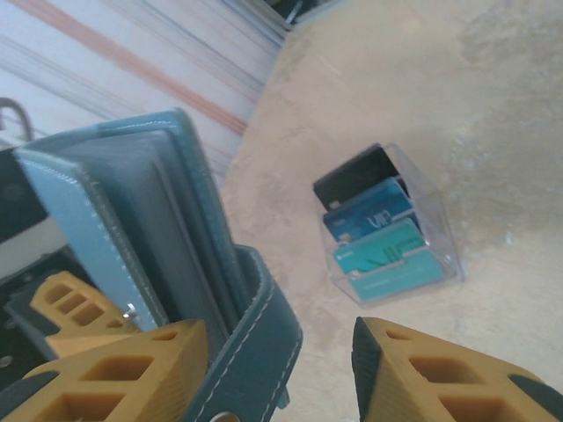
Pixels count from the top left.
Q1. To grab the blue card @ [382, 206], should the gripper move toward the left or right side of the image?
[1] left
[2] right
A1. 2

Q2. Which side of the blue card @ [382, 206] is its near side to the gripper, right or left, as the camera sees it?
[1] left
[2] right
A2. 1

